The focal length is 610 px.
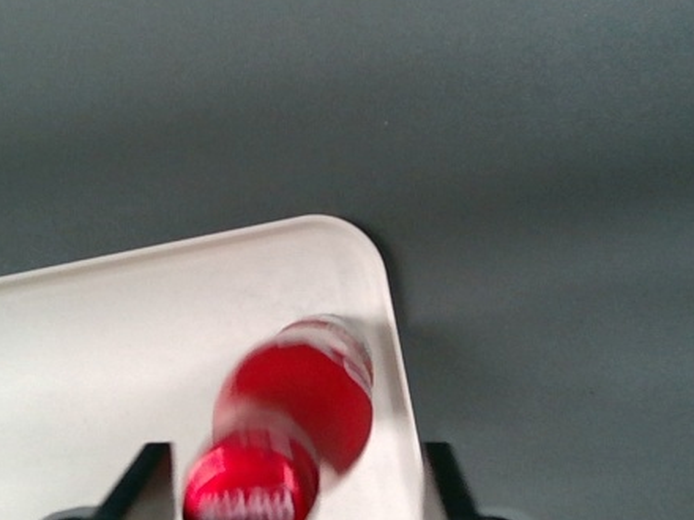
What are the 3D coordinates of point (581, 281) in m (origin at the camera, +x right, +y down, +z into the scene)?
(0.116, 0.011, 0.304)

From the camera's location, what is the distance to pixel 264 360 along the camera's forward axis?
200 millimetres

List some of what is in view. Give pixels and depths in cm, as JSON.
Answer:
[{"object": "tray", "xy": [52, 355], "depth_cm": 30.4}, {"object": "coke bottle", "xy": [281, 442], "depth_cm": 14.3}]

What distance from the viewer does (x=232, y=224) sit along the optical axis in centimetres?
30.7

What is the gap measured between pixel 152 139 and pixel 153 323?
0.095 metres

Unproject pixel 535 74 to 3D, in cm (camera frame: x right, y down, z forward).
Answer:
(9.4, -9.3, 30.8)

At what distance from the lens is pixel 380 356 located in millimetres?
303

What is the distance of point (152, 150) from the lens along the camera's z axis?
12.14 inches

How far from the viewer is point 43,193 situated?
1.011ft

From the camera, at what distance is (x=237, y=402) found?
0.577ft

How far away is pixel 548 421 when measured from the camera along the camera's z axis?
302 mm

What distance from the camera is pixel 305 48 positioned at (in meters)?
0.310

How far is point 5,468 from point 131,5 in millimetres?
248

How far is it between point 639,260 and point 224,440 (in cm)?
24.1

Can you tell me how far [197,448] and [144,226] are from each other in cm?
11.6
